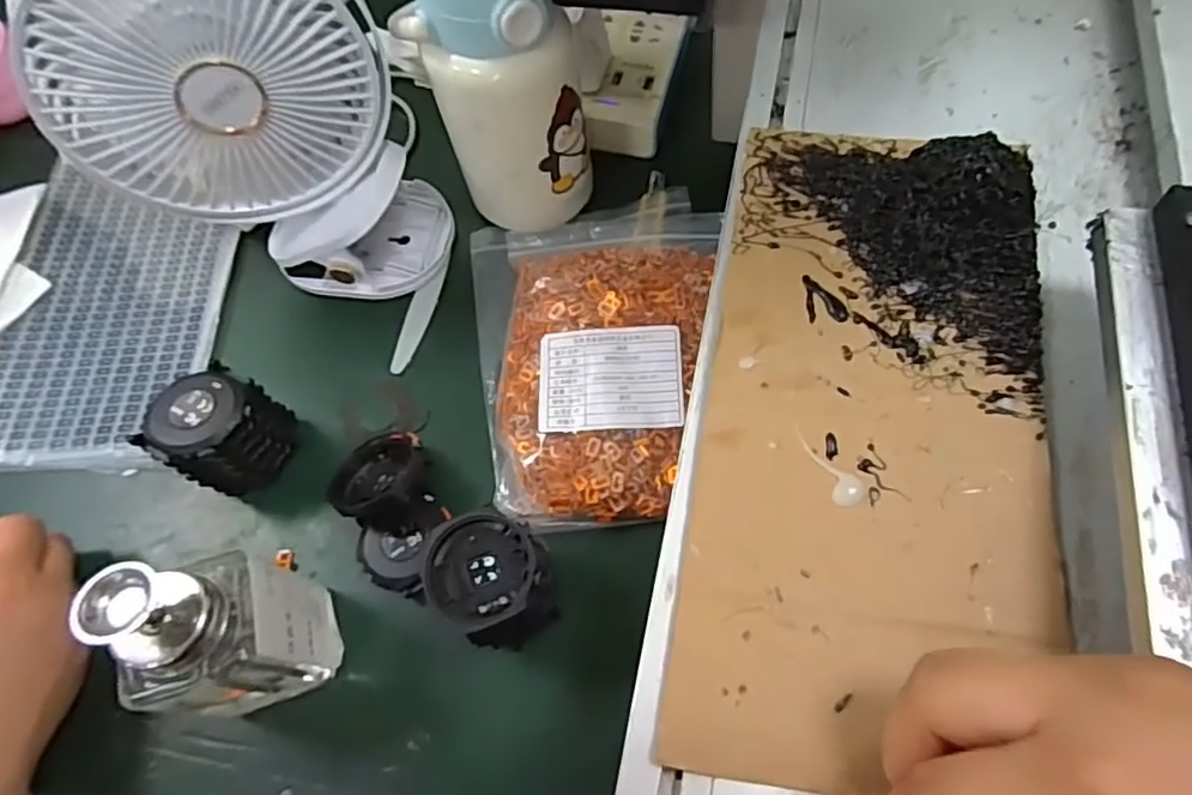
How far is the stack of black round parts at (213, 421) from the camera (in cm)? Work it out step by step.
Endpoints: (156, 394), (283, 469)
Real span ≈ 7.9 cm
Apparent span = sqrt((283 - 156)^2 + (469 - 394)^2) = 147 px
Focal length ≈ 690 px
Depth = focal length * real span / apparent span = 690 * 7.9 / 147 = 37.1 cm
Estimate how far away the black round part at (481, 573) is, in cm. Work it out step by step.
Endpoints: (421, 579), (551, 580)
Real span ≈ 6.2 cm
Apparent span = sqrt((551 - 421)^2 + (580 - 579)^2) = 130 px
Depth = focal length * real span / apparent span = 690 * 6.2 / 130 = 32.9 cm
